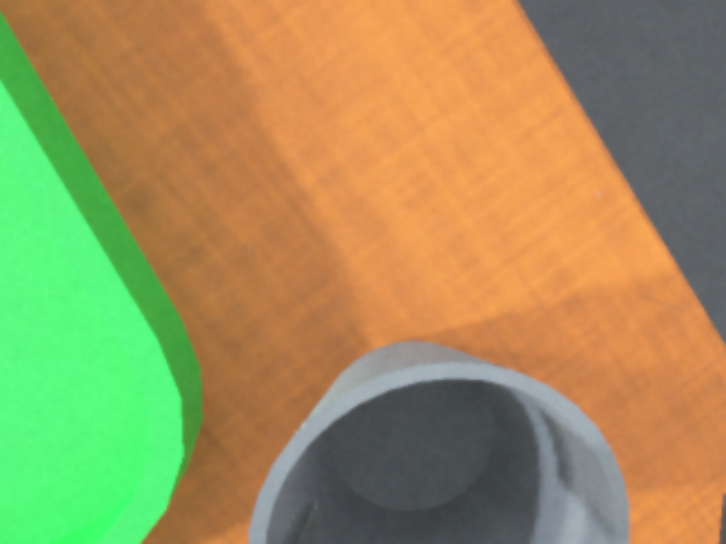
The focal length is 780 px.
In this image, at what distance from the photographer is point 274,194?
0.694 ft

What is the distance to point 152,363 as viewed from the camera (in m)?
0.187

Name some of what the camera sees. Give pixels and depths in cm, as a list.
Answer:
- cup (449, 529): 20.5 cm

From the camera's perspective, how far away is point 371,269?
214 mm

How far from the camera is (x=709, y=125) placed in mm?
834

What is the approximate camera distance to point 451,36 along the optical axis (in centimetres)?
20.8

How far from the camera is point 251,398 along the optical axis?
0.217m

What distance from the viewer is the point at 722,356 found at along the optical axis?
0.219 m
